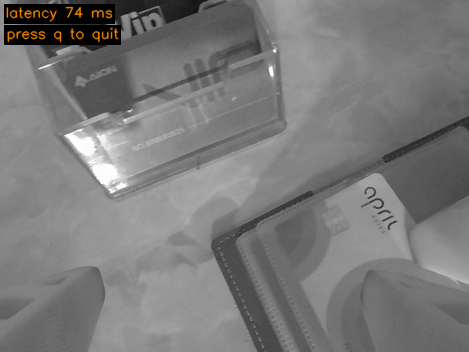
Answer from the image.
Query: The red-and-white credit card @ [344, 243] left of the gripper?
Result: no
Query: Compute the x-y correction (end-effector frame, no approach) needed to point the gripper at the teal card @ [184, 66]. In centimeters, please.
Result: Move 2.2 cm to the left and 6.0 cm up.
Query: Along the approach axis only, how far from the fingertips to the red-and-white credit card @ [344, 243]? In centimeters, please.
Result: 3.6 cm along the approach axis.
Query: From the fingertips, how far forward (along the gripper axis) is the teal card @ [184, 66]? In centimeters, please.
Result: That'd be 7.1 cm.
